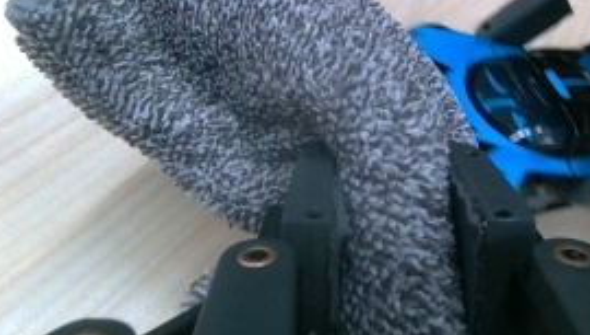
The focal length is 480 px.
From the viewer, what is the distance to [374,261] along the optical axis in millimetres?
82

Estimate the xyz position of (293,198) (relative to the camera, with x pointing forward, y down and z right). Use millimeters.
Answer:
(80, 5, 0)

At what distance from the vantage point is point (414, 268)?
0.263 ft

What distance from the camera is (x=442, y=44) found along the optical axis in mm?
156

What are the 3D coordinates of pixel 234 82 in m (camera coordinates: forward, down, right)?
(0.104, -0.019, -0.013)

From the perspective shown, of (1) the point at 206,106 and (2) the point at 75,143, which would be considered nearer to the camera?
(1) the point at 206,106

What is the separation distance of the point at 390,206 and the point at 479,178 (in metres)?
0.017

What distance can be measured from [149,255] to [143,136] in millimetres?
78

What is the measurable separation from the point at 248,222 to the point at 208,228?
0.081m

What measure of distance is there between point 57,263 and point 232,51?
105mm

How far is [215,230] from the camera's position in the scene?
17.8cm

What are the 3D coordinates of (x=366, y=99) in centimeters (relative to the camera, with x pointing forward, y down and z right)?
(9.4, -1.4, 1.4)

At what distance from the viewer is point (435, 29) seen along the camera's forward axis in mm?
163

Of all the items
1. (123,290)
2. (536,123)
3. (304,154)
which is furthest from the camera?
(123,290)

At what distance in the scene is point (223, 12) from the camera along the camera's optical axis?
10.2 cm

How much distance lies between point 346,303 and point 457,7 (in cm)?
23.9

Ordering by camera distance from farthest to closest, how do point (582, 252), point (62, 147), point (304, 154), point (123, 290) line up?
point (62, 147)
point (123, 290)
point (304, 154)
point (582, 252)

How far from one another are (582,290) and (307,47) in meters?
0.066

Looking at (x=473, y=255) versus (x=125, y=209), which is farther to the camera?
(x=125, y=209)

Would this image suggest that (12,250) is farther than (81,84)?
Yes

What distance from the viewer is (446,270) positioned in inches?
3.17

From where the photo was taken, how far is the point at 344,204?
0.286 feet

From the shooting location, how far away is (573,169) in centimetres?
13.9
